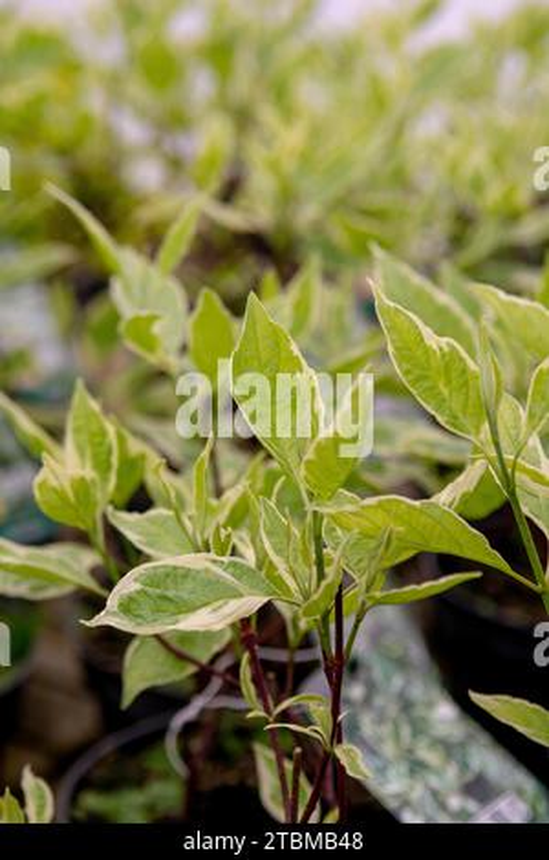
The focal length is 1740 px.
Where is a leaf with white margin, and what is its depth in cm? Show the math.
Pixel: (185, 595)
Endpoints: (88, 623), (269, 584)
Apparent size = √((269 − 88)² + (623 − 584)²) = 185 px
Physical size ≈ 6.9 cm
Distance = focal length × physical size / apparent size = 1740 × 6.9 / 185 = 64.9 cm
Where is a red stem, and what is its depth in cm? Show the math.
Pixel: (268, 707)
Endpoints: (246, 619), (288, 822)
Apparent size = √((288 − 246)² + (822 − 619)²) = 207 px
Physical size ≈ 8.3 cm
Distance = focal length × physical size / apparent size = 1740 × 8.3 / 207 = 69.8 cm
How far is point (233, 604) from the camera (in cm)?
64.2
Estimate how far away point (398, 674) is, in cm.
96.4
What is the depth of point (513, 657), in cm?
102.0
